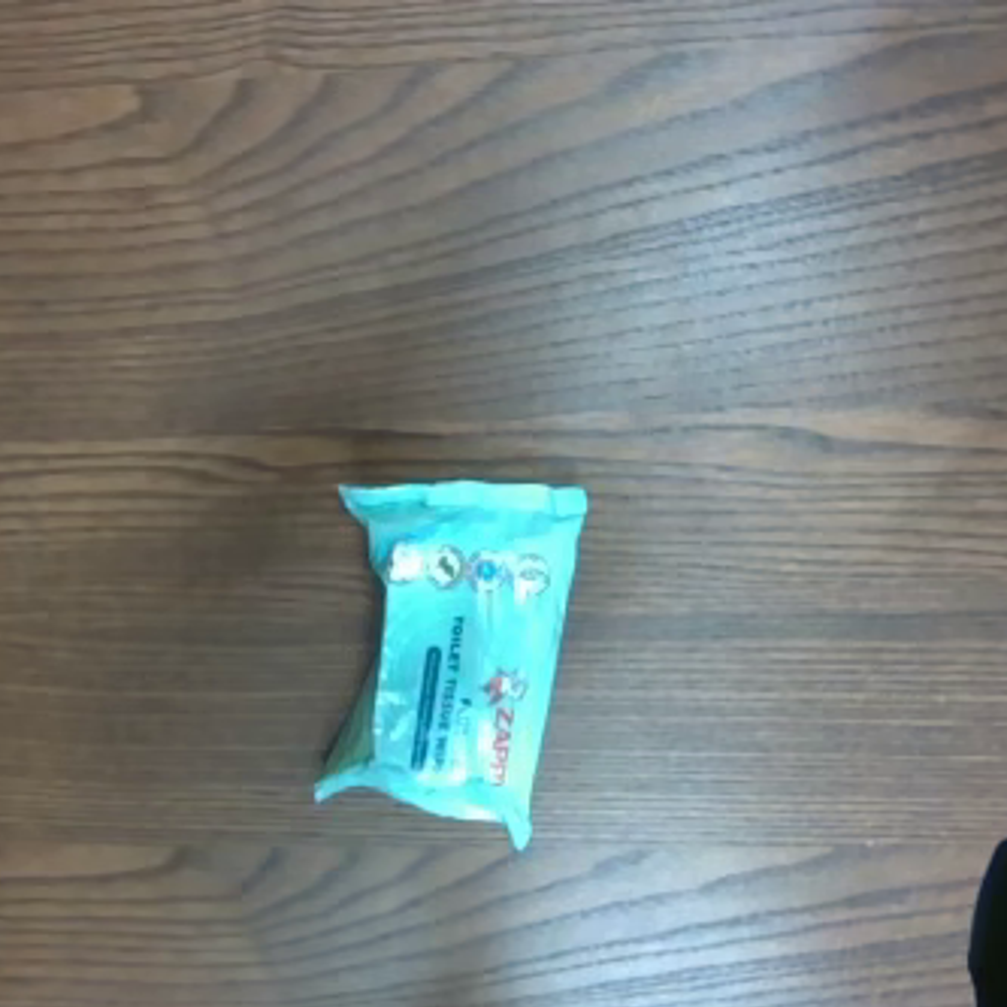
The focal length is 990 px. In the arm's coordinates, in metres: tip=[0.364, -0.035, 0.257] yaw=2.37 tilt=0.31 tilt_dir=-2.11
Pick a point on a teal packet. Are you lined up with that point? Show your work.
Teal packet: at (473, 542)
Where the gripper would land: (491, 531)
Offset right in the image ≈ -0.006 m
Offset up in the image ≈ -0.003 m
Image right, in the arm's axes = (cos(yaw), sin(yaw)) = (cos(2.37), sin(2.37)) = (-0.717, 0.697)
Image up, in the arm's axes = (-sin(yaw), cos(yaw)) = (-0.697, -0.717)
Move = offset right * image right + offset up * image up = -0.006 * (-0.717, 0.697) + (-0.003) * (-0.697, -0.717) = (0.006, -0.002) m
New position = tip + move = (0.364, -0.035) + (0.006, -0.002) = (0.370, -0.037) m
Length of the move = sqrt(0.006^2 + (-0.002)^2) = 0.006 m
Lined up (within 0.02 m)? 0.006 < 0.02, so yes
